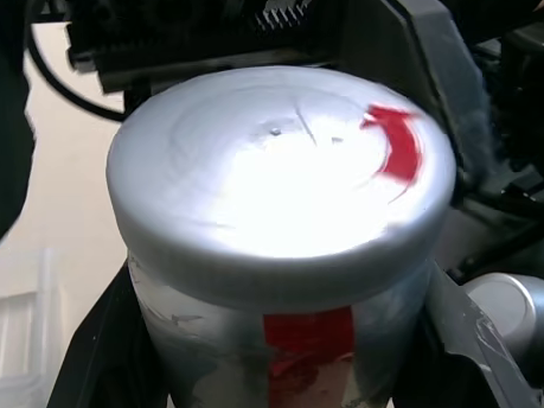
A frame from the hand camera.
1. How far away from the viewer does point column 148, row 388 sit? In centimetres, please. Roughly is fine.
9
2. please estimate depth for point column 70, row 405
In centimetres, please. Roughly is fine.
8
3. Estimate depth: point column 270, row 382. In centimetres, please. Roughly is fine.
8
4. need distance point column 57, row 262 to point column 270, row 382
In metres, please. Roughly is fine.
0.25
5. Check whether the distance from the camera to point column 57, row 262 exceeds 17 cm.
Yep.
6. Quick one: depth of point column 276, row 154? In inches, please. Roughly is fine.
3
